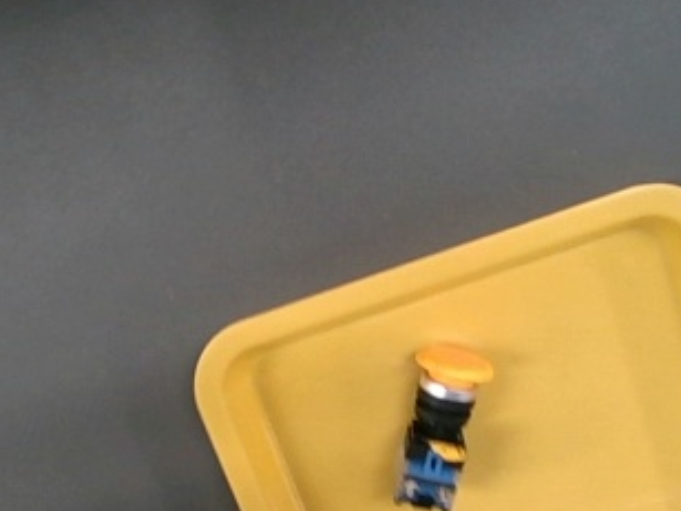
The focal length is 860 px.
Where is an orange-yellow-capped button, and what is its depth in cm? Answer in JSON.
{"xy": [449, 366], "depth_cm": 41.2}
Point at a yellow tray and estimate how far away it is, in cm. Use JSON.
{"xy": [626, 454], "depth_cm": 44.8}
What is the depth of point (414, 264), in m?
0.406
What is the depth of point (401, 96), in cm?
41.6
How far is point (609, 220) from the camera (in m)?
0.393
